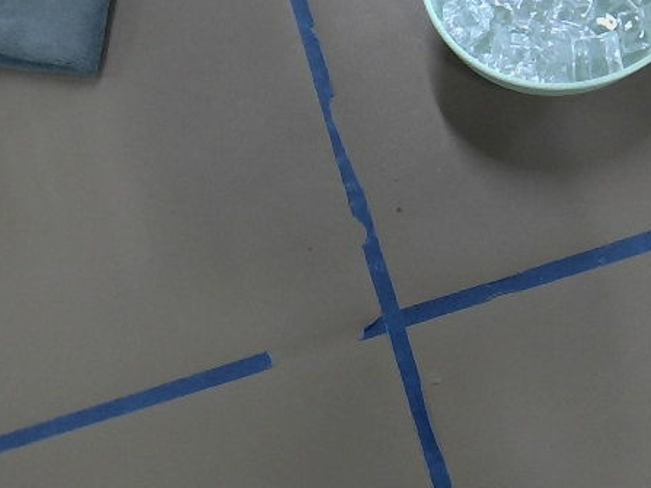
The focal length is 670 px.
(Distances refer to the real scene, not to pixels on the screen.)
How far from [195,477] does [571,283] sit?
0.23 m

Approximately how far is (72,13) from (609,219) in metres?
0.33

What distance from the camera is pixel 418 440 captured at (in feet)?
1.16

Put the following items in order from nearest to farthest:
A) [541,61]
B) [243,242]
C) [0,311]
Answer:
[541,61]
[243,242]
[0,311]

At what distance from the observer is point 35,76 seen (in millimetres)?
434

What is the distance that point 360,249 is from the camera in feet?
1.22

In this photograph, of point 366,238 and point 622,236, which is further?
point 366,238

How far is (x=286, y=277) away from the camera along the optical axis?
0.38 meters

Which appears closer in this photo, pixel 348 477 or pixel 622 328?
pixel 622 328

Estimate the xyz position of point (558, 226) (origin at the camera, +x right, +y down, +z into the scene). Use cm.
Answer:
(12.2, -0.9, 34.7)

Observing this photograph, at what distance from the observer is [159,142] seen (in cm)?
40.8

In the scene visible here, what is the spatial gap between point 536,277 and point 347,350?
10.8 cm

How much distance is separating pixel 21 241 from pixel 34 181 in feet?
0.12

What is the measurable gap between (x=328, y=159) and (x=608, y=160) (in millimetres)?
151

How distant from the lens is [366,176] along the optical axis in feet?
1.23

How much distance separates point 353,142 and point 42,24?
20.5 centimetres

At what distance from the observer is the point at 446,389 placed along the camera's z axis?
0.35 m

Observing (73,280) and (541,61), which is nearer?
(541,61)

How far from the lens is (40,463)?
15.86 inches

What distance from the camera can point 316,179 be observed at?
1.253 feet

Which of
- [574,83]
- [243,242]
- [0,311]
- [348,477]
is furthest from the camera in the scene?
[0,311]

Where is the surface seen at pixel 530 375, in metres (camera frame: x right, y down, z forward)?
(0.106, 0.068, 0.342)

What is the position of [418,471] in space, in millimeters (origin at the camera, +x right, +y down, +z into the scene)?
(49, 119, 351)
